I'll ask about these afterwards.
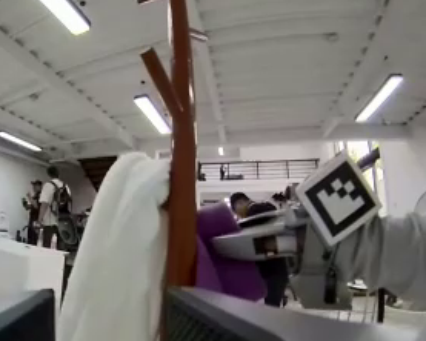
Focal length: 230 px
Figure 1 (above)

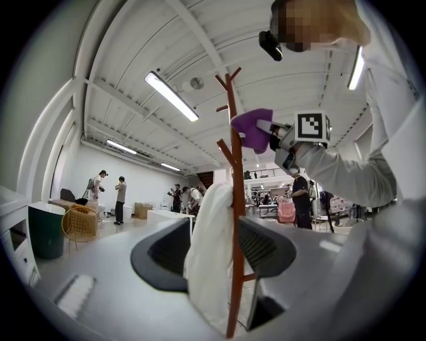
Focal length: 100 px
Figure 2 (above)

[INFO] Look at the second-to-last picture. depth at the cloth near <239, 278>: 28cm.
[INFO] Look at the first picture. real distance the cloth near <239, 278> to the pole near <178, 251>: 8cm.
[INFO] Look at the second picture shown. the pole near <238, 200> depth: 25cm.
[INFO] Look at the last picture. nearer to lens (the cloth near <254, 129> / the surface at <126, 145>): The cloth near <254, 129>.
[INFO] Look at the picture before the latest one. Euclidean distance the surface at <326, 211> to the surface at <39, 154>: 528cm.
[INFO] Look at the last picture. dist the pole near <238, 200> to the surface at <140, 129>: 347cm.
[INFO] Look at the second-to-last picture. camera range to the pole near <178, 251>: 25cm.
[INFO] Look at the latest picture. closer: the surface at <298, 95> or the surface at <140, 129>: The surface at <298, 95>.
